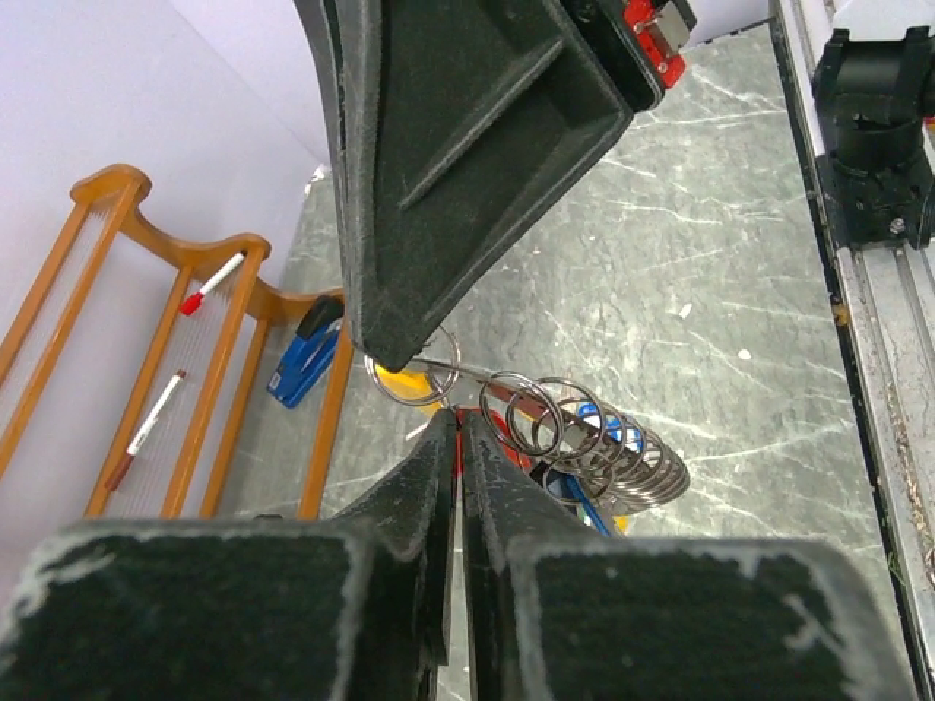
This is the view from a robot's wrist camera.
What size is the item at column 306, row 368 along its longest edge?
15.2 cm
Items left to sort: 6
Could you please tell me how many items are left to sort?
6 items
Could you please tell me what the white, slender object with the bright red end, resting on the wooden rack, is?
A marker pen
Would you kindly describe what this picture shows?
A black gripper is seen over a grey-green marbled surface with a wooden rack holding pens, a cluster of metal rings and some colourful items.
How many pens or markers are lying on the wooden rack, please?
Two
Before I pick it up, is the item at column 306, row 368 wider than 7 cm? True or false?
False
